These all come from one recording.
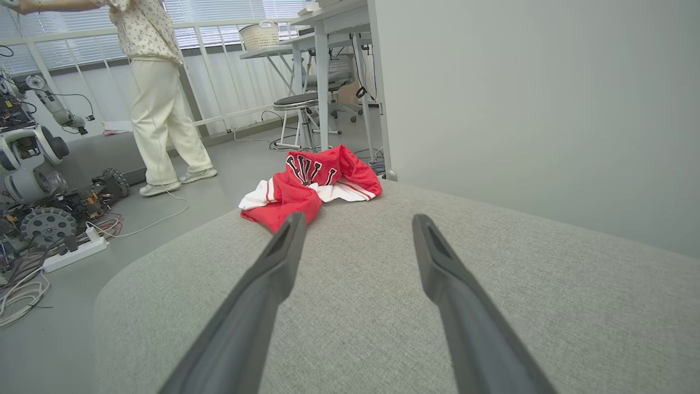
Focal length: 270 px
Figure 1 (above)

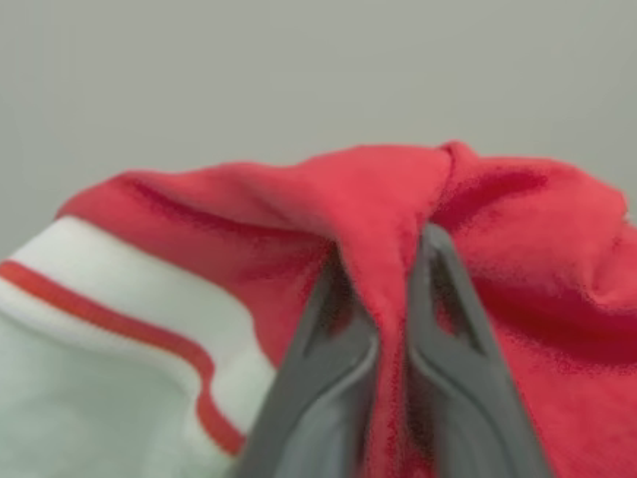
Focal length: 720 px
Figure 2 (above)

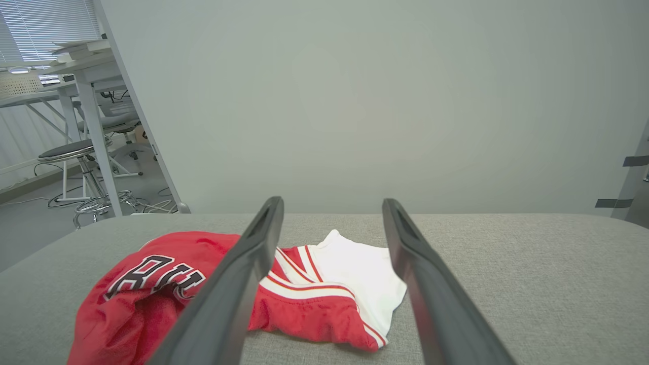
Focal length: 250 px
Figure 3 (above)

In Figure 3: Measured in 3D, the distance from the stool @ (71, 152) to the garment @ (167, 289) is 1.4 metres.
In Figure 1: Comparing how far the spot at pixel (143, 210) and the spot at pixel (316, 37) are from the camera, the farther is the spot at pixel (143, 210).
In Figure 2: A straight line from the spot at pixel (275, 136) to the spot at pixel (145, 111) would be 0.1 metres long.
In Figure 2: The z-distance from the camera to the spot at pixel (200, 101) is 0.5 metres.
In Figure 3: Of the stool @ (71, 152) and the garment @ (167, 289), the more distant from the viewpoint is the stool.
